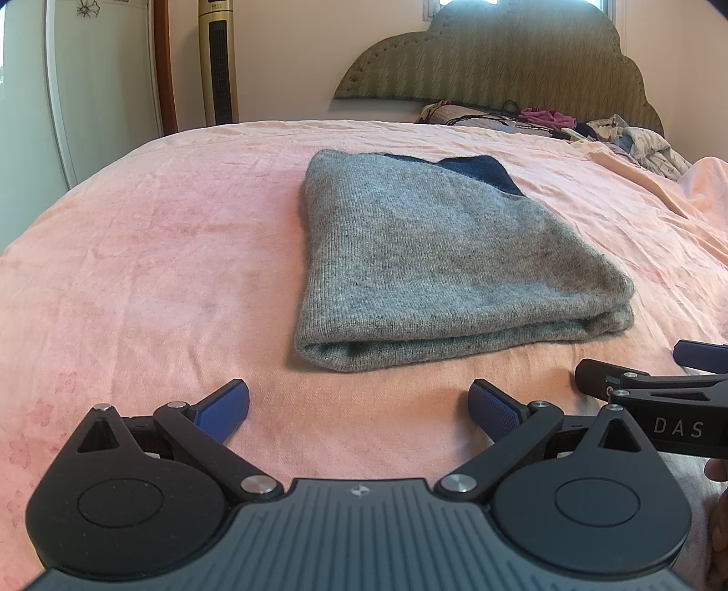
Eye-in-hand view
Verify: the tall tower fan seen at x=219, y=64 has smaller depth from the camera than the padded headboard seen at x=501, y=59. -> Yes.
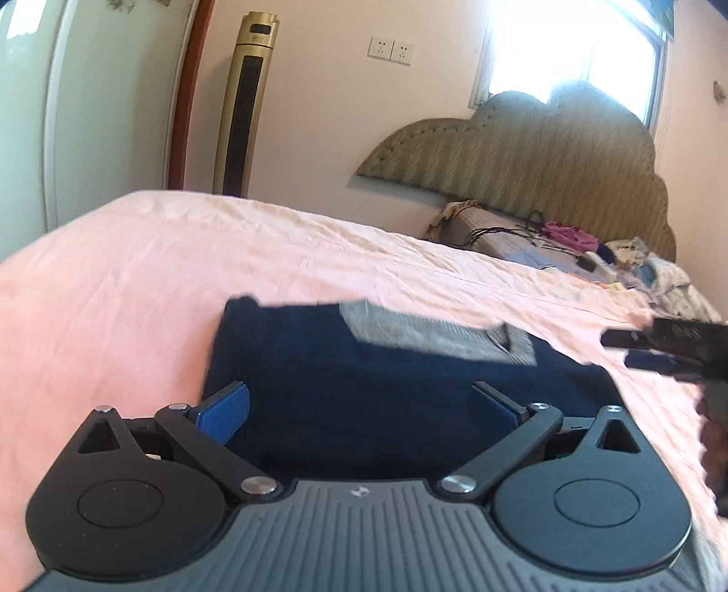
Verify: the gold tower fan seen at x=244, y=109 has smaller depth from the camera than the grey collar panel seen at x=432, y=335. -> No.
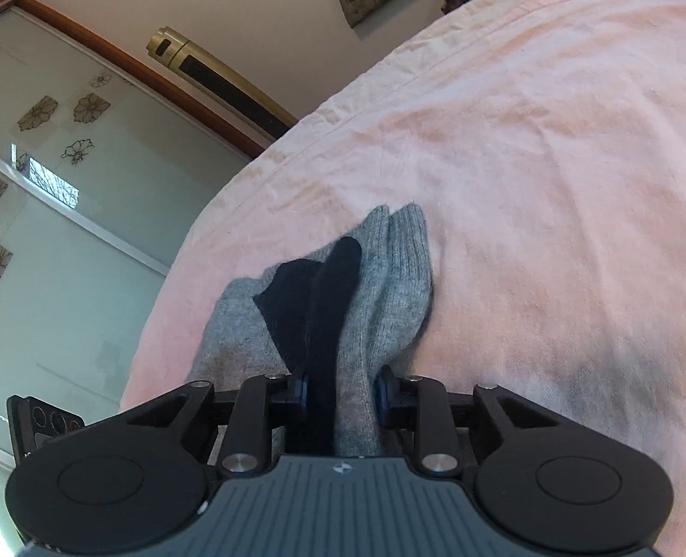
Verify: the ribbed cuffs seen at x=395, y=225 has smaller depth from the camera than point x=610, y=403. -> No.
